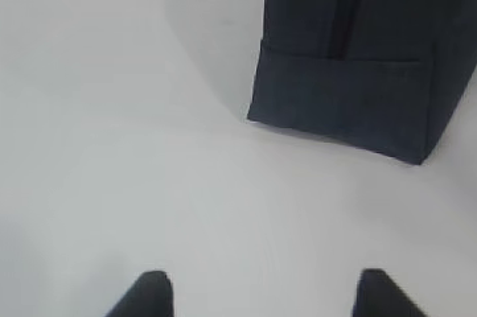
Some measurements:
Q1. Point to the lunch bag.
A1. (x=369, y=20)

